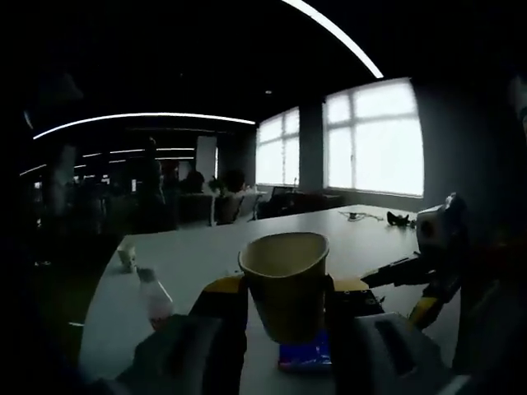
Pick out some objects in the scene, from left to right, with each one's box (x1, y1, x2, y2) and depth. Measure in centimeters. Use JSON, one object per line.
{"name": "clear plastic bottle", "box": [137, 268, 173, 331], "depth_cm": 15.5}
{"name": "black cable", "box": [338, 211, 384, 221], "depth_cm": 128.8}
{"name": "black plastic object", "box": [387, 211, 410, 227], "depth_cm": 104.7}

